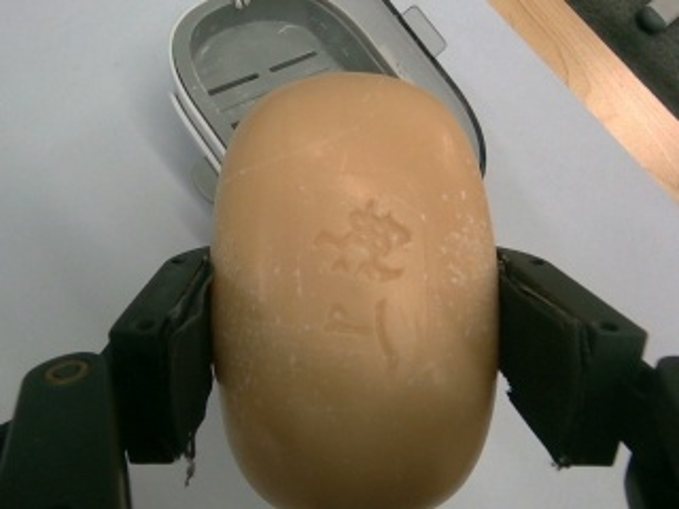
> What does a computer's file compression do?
It makes files take up less storage space by encoding their data more efficiently.
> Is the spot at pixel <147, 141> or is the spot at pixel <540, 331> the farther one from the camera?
The spot at pixel <147, 141>
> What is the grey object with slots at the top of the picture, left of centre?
a soap dish
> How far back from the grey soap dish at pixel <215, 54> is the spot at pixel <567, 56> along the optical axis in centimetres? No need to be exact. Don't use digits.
Ten centimetres
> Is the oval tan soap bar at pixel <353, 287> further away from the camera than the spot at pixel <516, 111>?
No
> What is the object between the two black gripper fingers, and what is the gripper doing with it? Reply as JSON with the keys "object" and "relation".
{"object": "tan bar of soap", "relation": "held between the gripper fingers"}
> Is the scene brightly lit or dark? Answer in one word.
Bright
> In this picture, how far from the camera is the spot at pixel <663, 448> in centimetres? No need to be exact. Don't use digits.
Six centimetres
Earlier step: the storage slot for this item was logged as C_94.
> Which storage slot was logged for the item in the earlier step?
C_94
